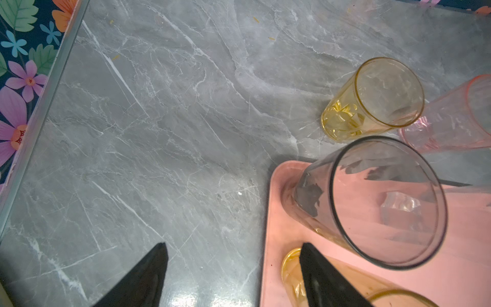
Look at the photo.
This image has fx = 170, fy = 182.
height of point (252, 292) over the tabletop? approximately 0.000 m
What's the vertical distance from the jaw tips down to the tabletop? approximately 0.153 m
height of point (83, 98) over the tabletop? approximately 0.000 m
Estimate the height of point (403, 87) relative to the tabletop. approximately 0.083 m
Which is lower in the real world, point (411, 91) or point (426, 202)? point (411, 91)
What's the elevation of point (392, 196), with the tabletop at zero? approximately 0.114 m
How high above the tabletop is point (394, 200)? approximately 0.115 m
